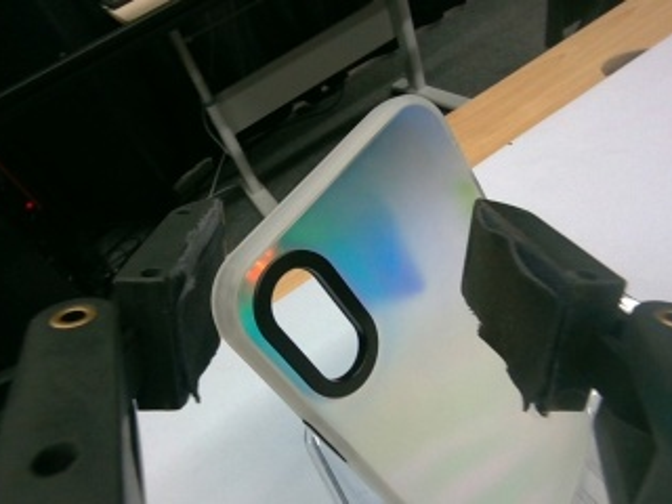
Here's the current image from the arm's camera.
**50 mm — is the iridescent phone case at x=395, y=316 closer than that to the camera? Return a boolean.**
false

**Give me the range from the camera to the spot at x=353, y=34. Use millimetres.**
It's about 1572 mm away.

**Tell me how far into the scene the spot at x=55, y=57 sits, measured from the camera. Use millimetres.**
It's about 1043 mm away.

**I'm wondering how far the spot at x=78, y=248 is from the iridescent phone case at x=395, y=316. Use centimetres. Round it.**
Close to 156 cm.

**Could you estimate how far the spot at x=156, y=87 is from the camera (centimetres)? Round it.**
The camera is 142 cm from the spot at x=156, y=87.

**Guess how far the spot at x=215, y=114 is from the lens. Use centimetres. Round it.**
It's roughly 141 cm from the lens.

